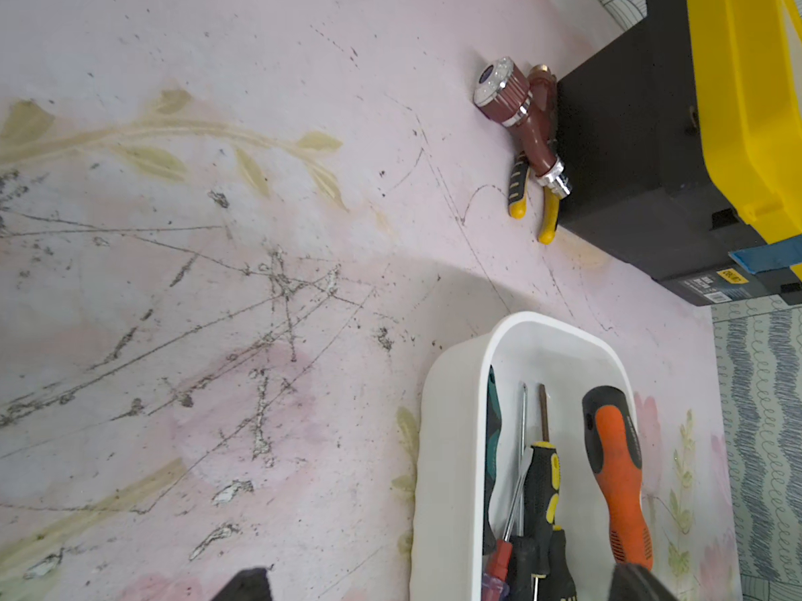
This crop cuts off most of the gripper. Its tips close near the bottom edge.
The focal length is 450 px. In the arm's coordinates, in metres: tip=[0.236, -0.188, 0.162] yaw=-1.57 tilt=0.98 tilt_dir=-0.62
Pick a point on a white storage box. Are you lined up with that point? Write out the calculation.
White storage box: pixel (536, 349)
Spot straight below the gripper: (223, 529)
Offset right in the image ~ 0.189 m
Offset up in the image ~ 0.102 m
Image right, in the arm's axes = (cos(yaw), sin(yaw)) = (cos(-1.57), sin(-1.57)) = (0.001, -1.000)
Image up, in the arm's axes = (-sin(yaw), cos(yaw)) = (1.000, 0.001)
Move = offset right * image right + offset up * image up = 0.189 * (0.001, -1.000) + 0.102 * (1.000, 0.001) = (0.102, -0.189) m
Target = tip + move = (0.236, -0.188) + (0.102, -0.189) = (0.338, -0.377) m
Length of the move = sqrt(0.102**2 + (-0.189)**2) = 0.215 m
Lined up (within 0.02 m)? 0.215 >= 0.02, so no
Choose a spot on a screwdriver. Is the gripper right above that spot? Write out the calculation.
Screwdriver: pixel (612, 447)
Spot straight below the gripper: (223, 529)
Offset right in the image ~ 0.188 m
Offset up in the image ~ 0.037 m
Image right, in the arm's axes = (cos(yaw), sin(yaw)) = (cos(-1.57), sin(-1.57)) = (0.001, -1.000)
Image up, in the arm's axes = (-sin(yaw), cos(yaw)) = (1.000, 0.001)
Move = offset right * image right + offset up * image up = 0.188 * (0.001, -1.000) + 0.037 * (1.000, 0.001) = (0.037, -0.188) m
Target = tip + move = (0.236, -0.188) + (0.037, -0.188) = (0.273, -0.376) m
Length of the move = sqrt(0.037**2 + (-0.188)**2) = 0.192 m
Lined up (within 0.02 m)? 0.192 >= 0.02, so no
